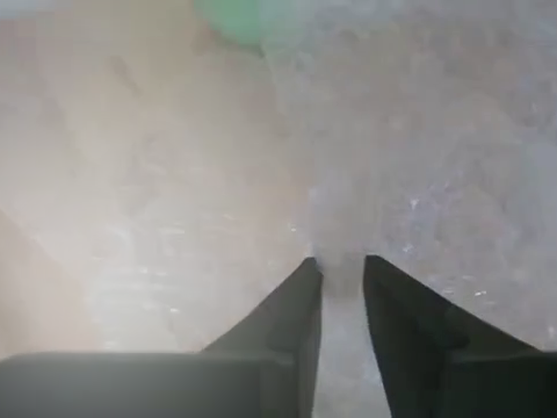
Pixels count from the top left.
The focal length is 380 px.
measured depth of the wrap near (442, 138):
17 centimeters
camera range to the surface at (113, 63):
23 centimeters
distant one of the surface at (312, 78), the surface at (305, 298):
the surface at (312, 78)
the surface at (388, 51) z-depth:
19 centimeters
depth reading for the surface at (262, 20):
21 centimeters
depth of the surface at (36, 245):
20 centimeters
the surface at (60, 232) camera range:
20 centimeters
